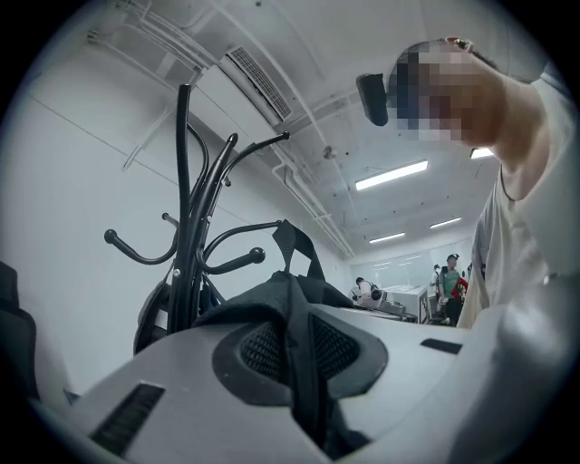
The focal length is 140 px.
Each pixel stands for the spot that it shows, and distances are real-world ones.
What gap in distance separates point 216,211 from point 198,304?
4.262 ft

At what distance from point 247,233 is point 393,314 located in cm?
157.9

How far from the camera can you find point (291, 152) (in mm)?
1735

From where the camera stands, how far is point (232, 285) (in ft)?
4.092

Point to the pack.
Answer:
(271, 298)

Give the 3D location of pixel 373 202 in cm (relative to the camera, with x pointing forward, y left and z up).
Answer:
(337.0, -226.3, 83.9)

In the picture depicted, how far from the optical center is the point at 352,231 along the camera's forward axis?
4.787 meters

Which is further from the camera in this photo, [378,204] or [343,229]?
[343,229]

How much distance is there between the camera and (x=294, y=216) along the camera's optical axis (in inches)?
105.07

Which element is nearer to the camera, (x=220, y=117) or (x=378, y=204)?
(x=220, y=117)

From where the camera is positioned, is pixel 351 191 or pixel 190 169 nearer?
pixel 190 169

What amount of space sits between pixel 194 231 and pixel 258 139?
154.3 centimetres

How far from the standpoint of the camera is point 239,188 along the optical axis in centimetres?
160.3

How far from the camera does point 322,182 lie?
2959mm

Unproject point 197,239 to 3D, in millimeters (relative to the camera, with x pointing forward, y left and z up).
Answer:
(190, 148, -10)

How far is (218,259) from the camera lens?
1.190 meters

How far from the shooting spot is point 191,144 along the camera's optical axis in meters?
1.076

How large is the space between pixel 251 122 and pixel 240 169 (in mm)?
652
